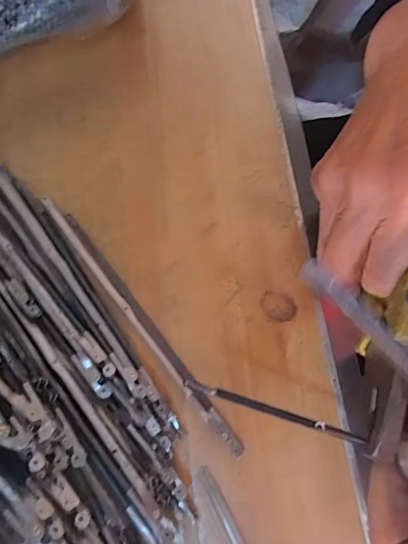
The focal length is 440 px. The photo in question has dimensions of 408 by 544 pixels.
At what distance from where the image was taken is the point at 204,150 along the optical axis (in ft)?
0.93

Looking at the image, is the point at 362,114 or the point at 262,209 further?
the point at 262,209

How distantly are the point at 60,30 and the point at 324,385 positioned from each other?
299 millimetres

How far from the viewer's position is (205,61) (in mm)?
318

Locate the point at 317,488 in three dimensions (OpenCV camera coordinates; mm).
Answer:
(58, 111, 220)

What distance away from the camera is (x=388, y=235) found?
0.18 m

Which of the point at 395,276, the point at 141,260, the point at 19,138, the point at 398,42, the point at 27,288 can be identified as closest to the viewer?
the point at 395,276

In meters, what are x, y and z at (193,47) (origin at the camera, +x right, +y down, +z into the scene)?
(-0.008, -0.164, 0.321)

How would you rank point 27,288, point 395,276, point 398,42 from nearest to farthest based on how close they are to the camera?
point 395,276 < point 398,42 < point 27,288

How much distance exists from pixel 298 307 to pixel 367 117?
0.11 metres

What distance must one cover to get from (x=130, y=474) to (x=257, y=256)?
0.448 feet

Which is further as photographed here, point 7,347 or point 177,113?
point 177,113

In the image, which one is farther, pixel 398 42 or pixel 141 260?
pixel 141 260

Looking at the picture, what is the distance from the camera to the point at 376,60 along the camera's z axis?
21.8 cm

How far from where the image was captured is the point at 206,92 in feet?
1.00

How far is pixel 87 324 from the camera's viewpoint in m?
0.23

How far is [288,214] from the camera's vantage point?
10.61 inches

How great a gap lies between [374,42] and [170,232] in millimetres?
147

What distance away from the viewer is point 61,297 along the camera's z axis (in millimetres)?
242

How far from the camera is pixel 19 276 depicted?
0.785 ft

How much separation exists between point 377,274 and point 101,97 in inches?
8.58

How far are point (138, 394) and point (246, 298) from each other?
0.08m

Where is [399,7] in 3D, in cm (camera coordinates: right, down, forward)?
(9.5, -12.9, 21.3)
